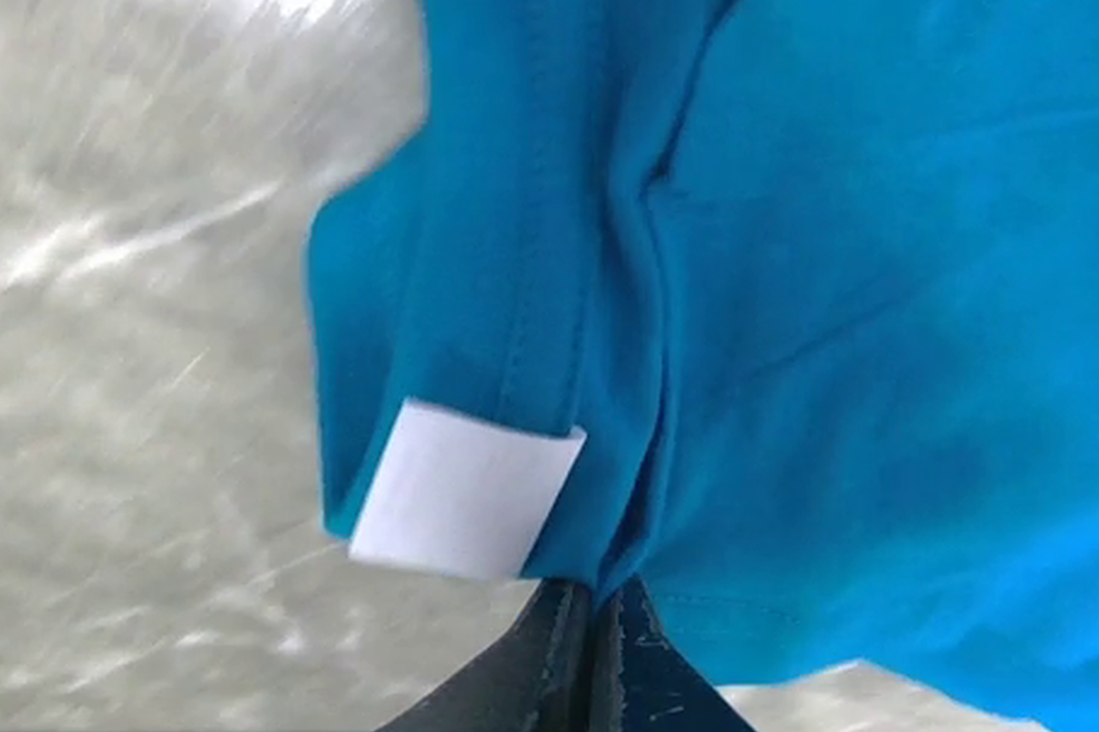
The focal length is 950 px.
If the camera had to face the teal t-shirt at <948, 237> squarely, which way would it rotate, left or right? Right
Does the teal t-shirt at <948, 237> appear somewhere other than left of the photo's centre? Yes
